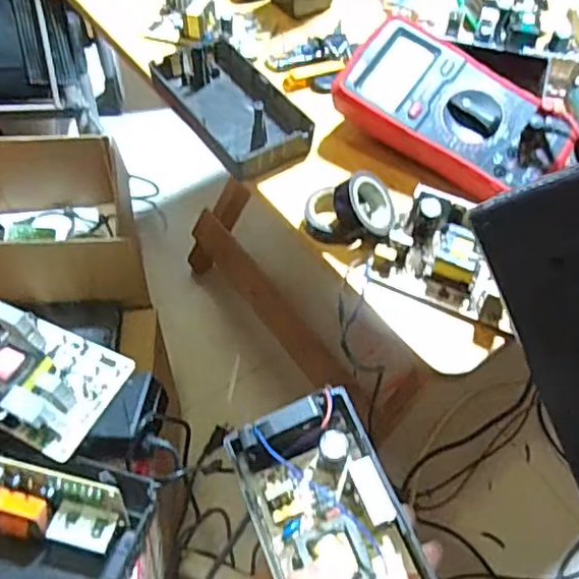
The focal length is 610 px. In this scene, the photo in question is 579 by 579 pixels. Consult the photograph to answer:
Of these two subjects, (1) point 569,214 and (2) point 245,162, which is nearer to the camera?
(1) point 569,214

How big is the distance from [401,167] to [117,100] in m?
0.762

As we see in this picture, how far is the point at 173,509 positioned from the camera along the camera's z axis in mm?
808

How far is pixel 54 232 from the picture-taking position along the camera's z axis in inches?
41.55

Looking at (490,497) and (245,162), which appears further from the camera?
(490,497)

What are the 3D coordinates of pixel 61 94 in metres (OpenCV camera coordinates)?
(-0.363, -0.312, 0.966)

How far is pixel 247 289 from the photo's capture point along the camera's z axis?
3.267ft

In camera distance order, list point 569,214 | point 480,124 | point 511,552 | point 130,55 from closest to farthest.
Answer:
point 569,214
point 480,124
point 130,55
point 511,552

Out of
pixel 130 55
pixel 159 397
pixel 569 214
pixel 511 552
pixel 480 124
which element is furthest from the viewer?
pixel 511 552

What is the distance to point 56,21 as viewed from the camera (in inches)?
35.68

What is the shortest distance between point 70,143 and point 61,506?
2.390 ft

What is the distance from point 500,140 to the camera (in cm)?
45.2

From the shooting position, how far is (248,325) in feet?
3.360

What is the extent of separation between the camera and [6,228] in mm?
1055

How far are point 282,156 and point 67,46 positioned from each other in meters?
0.618

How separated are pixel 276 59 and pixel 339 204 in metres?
0.215

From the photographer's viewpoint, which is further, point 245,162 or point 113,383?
point 113,383

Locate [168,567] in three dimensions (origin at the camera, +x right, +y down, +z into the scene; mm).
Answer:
(-150, 345, 787)

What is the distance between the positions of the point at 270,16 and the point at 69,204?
70.1cm

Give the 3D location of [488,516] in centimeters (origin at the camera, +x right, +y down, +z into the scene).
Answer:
(28.3, 32.1, 87.3)

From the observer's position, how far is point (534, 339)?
0.302m

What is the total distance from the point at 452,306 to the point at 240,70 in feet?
0.951

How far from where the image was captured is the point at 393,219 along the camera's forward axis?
0.459 meters
